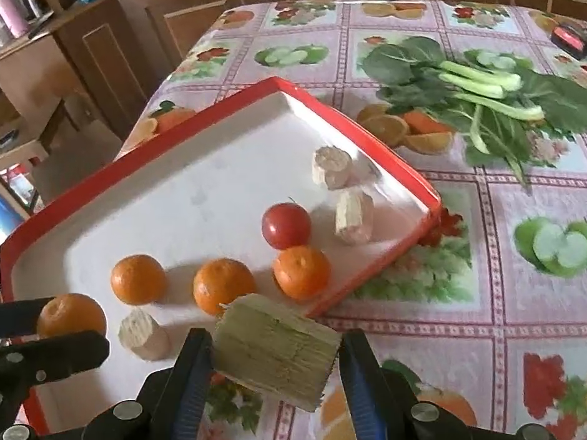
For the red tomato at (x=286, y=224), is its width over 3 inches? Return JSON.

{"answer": false}

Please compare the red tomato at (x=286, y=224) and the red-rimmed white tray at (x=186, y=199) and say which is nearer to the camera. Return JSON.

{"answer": "red tomato"}

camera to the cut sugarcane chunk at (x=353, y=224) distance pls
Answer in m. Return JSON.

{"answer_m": 0.228}

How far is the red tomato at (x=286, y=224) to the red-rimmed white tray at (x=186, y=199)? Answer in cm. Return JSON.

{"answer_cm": 10.3}

